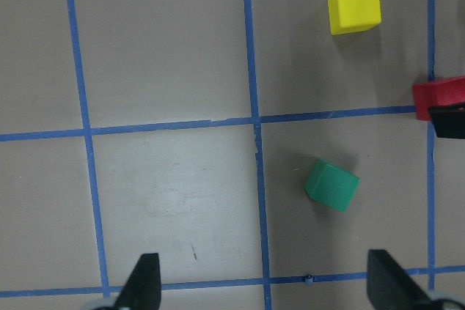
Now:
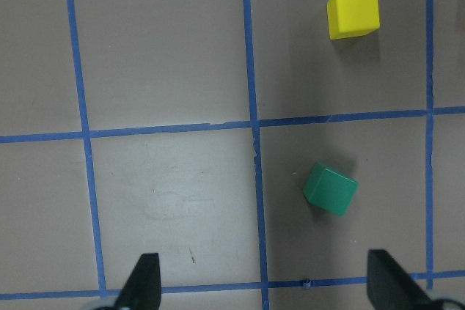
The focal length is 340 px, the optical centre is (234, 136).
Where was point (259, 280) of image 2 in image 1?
[261, 276]
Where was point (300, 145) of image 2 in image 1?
[301, 141]
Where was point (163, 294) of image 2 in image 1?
[165, 292]
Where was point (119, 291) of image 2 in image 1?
[120, 289]
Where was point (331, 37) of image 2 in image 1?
[332, 32]
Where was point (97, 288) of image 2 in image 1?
[100, 285]
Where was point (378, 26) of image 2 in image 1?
[379, 21]
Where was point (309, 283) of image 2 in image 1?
[311, 279]
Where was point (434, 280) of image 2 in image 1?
[435, 275]
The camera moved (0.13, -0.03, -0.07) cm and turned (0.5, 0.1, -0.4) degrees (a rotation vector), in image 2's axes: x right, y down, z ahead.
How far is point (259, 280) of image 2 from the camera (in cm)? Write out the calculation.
In image 1: (261, 276)
Lens distortion: small
Corrected for the turn = (261, 276) rotated by (-0.5, -0.1, 0.4) degrees = (260, 280)
Disparity in x = 260 - 259 = 1 px, too small to triangulate
Estimated depth ≈ 49.9 cm
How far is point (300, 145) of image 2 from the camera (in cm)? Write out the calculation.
In image 1: (301, 141)
Lens distortion: small
Corrected for the turn = (301, 141) rotated by (-0.5, -0.1, 0.4) degrees = (300, 144)
Disparity in y = 144 - 145 = -1 px, too small to triangulate
Estimated depth ≈ 47.7 cm
